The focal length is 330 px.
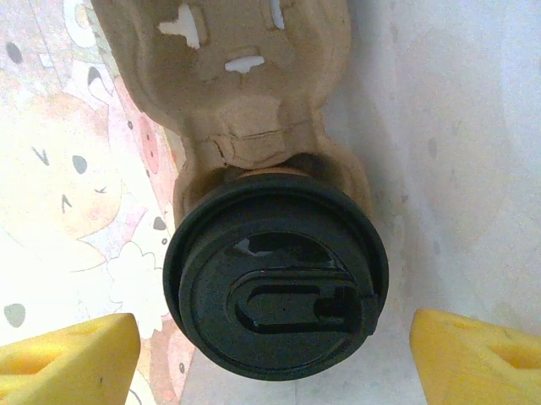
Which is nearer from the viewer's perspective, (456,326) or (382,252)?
(456,326)

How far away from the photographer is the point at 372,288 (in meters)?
0.12

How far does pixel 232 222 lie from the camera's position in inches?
4.34

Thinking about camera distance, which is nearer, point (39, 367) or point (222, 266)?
point (39, 367)

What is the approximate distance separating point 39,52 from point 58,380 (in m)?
0.11

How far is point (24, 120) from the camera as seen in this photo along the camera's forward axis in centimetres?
10.3

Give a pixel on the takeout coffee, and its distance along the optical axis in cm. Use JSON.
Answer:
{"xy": [275, 283], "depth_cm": 11.3}

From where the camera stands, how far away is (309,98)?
0.512ft

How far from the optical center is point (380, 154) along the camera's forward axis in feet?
0.53

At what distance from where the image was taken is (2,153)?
9.4 centimetres

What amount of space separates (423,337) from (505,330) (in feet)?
0.06

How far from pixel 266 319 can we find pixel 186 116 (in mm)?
96

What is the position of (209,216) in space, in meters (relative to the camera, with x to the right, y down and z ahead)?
(-0.022, 0.005, 0.118)

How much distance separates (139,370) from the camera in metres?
0.13

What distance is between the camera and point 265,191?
4.53 inches

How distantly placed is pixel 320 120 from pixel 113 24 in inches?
3.88

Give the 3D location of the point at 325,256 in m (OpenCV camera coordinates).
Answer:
(0.018, 0.018, 0.112)

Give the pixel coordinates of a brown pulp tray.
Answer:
(228, 76)

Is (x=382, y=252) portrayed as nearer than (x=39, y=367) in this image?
No
